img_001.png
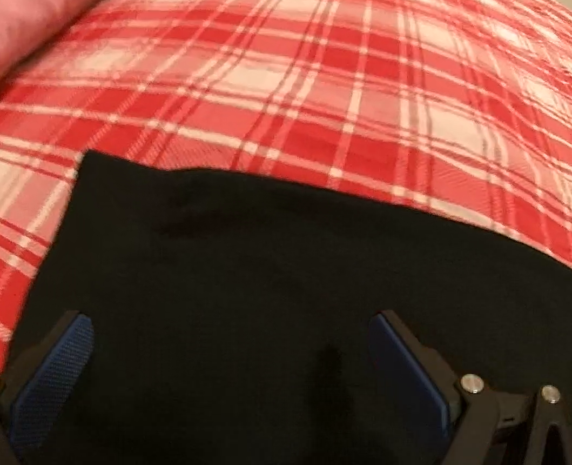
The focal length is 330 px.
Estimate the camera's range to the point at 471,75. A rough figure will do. Looks like 278 millimeters.
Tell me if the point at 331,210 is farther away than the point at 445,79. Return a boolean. False
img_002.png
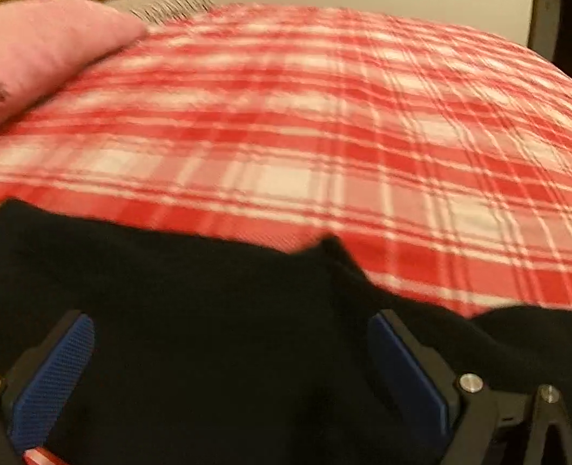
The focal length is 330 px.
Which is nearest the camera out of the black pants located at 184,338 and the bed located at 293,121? That's the black pants.
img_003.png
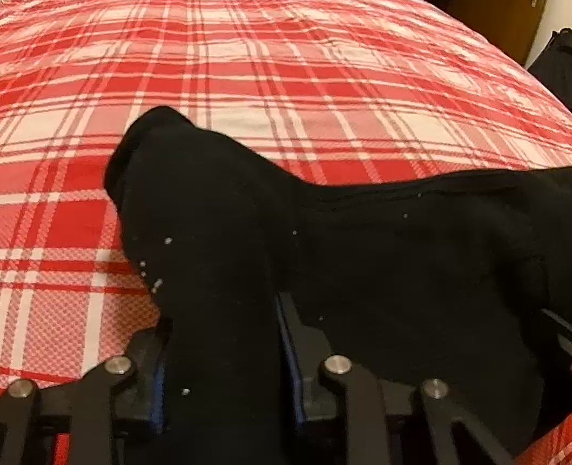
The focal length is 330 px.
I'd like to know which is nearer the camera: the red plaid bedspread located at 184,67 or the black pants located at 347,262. I'd say the black pants.
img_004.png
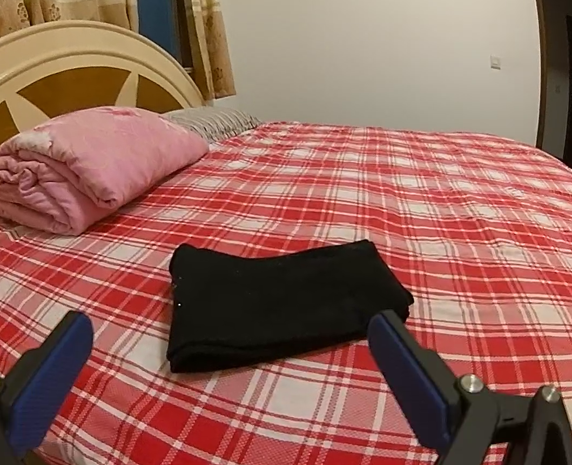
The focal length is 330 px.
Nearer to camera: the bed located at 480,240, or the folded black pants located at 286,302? The folded black pants, I think.
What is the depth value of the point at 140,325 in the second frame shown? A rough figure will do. It's about 159 millimeters away.
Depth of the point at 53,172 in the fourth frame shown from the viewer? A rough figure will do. 526 millimeters from the camera.
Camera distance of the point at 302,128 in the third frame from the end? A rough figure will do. About 338 millimeters.
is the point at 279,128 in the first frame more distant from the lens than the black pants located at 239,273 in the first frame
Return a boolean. True
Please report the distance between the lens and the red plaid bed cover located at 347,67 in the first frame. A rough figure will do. Close to 262 millimeters.
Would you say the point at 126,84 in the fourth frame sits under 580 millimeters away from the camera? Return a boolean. False
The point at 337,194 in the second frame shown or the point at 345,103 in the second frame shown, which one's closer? Going with the point at 337,194 in the second frame shown.
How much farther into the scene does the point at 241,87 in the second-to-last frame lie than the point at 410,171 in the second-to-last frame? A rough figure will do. 48 millimeters farther.
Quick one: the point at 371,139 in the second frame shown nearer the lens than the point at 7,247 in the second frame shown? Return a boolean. False
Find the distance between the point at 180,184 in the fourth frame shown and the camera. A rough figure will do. Its depth is about 789 millimeters.
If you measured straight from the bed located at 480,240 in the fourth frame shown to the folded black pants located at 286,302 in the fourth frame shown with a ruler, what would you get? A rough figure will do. Close to 427 millimeters.
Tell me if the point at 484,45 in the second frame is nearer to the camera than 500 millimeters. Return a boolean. False
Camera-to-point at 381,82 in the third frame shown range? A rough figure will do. 329 millimeters from the camera.
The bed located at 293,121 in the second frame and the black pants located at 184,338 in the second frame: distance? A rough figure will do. It comes to 266 millimeters.
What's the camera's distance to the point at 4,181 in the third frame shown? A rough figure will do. Roughly 162 millimeters.
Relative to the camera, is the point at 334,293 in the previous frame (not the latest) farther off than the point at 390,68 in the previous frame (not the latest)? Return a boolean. False
